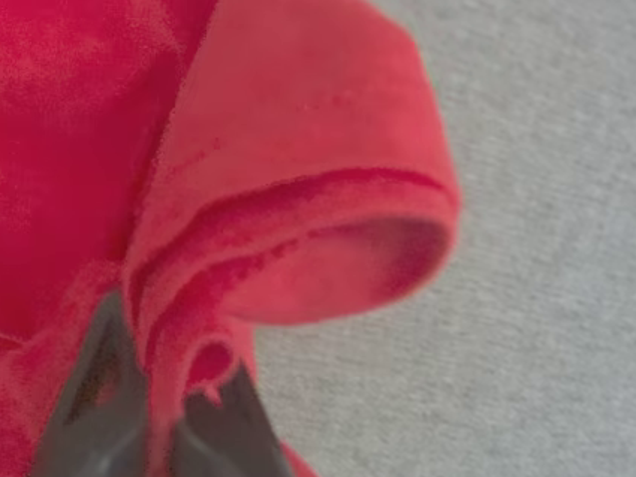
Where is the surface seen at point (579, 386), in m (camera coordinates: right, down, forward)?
(0.064, 0.037, 0.207)

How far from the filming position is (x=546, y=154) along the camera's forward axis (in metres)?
0.189

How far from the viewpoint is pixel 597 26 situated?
18.9cm

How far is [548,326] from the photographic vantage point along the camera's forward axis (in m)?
0.199

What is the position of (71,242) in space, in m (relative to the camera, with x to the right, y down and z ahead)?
(-0.046, 0.001, 0.135)

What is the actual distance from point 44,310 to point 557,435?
0.451 ft

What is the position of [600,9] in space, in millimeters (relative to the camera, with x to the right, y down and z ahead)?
(63, -52, 188)

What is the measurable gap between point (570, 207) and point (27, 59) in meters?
0.132

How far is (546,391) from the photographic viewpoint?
0.203m

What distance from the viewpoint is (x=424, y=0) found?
16.8 centimetres

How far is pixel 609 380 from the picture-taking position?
21.1 cm

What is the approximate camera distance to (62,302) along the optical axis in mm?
136

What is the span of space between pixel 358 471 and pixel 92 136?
4.07 inches

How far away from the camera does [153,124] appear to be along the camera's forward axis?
0.138m

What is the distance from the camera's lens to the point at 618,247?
204 mm
